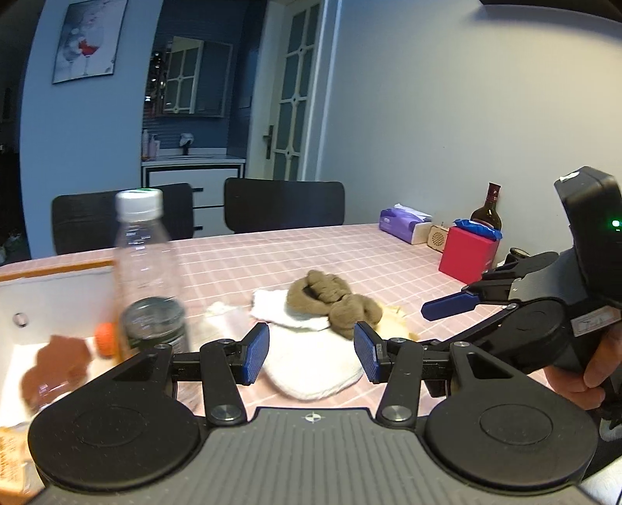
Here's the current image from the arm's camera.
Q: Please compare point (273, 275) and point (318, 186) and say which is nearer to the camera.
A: Point (273, 275)
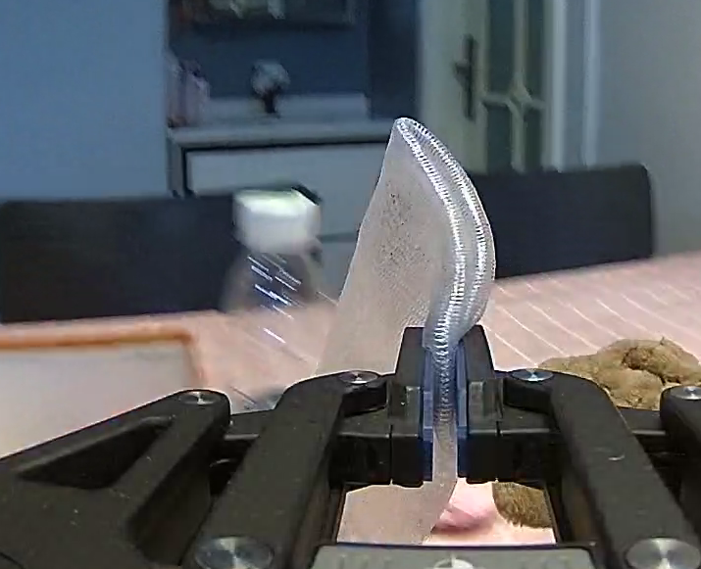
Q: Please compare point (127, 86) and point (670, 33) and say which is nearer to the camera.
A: Point (670, 33)
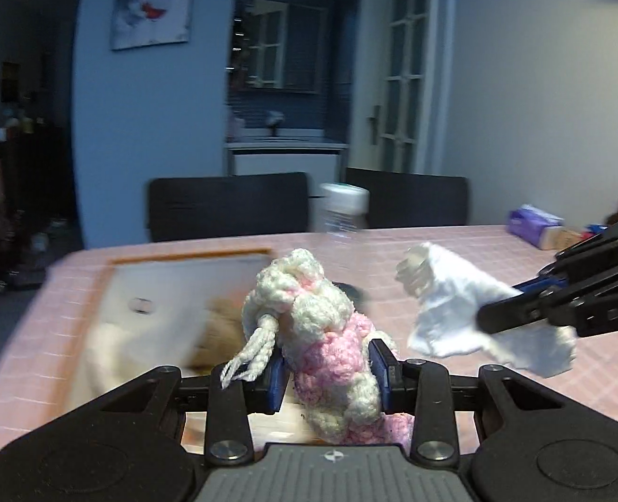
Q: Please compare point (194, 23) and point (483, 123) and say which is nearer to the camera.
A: Point (483, 123)
